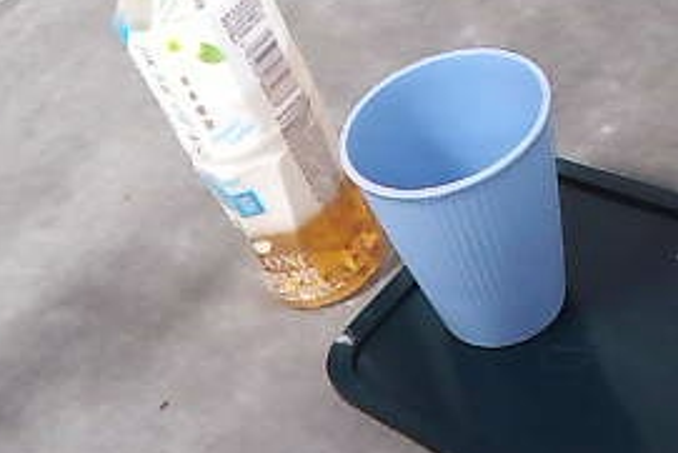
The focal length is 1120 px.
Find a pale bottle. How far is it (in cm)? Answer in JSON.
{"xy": [231, 103], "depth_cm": 47.9}
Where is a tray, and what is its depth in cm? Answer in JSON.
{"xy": [606, 451], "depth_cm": 43.5}
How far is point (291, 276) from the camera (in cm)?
54.0
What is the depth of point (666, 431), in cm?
43.1
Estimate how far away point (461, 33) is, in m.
0.65
